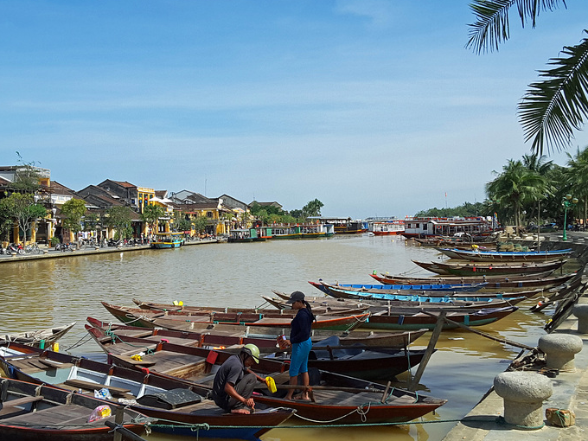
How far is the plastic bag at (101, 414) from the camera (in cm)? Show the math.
Edges: (88, 419), (111, 412)
Actual size ≈ 33.7 cm
Apparent size = sqrt((111 - 88)^2 + (419 - 412)^2) = 24 px
Focal length ≈ 560 px
Depth = focal length * actual size / apparent size = 560 * 33.7 / 24 = 786.3 cm
